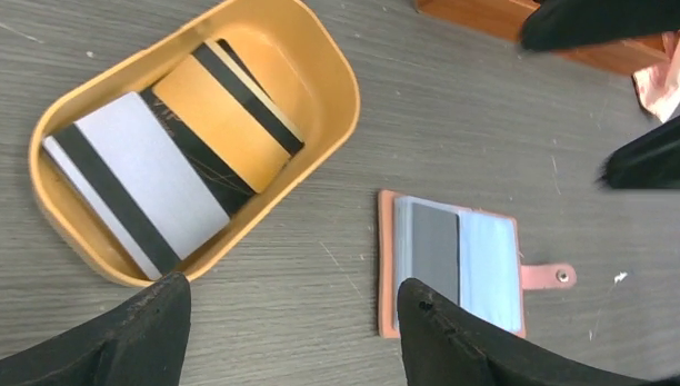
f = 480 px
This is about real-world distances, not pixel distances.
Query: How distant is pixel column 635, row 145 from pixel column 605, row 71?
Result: Roughly 20.1 inches.
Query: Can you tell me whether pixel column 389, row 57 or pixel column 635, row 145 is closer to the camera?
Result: Pixel column 635, row 145.
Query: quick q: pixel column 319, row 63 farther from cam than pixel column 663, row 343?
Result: No.
